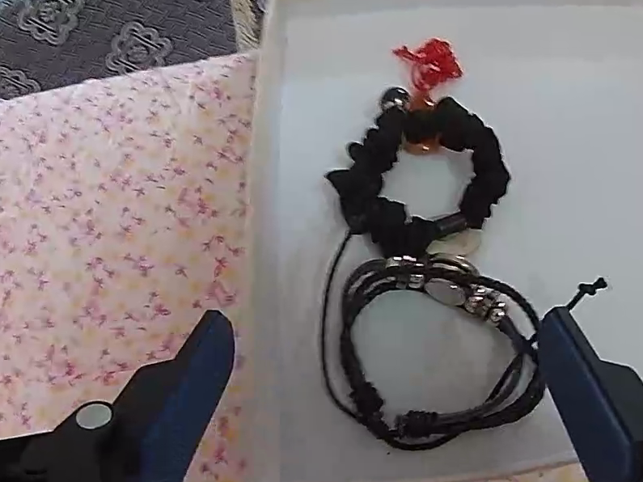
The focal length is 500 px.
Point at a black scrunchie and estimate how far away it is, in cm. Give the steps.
Position in the image: (376, 216)
Endpoints: (341, 211), (496, 137)
Apparent size = sqrt((496 - 341)^2 + (211 - 137)^2) = 172 px
Actual size ≈ 6.5 cm
Depth = focal length * actual size / apparent size = 500 * 6.5 / 172 = 18.9 cm
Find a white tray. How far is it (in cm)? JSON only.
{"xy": [641, 183], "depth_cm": 20.0}
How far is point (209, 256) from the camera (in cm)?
18.9
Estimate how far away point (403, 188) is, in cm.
20.2
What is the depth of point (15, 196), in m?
0.209
